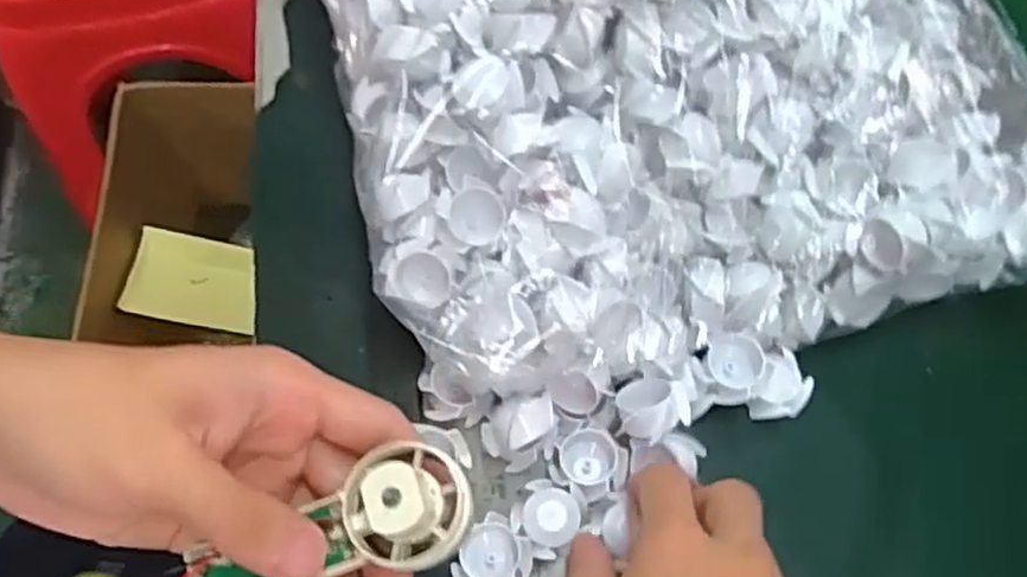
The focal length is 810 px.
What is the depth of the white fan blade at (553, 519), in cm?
34.0
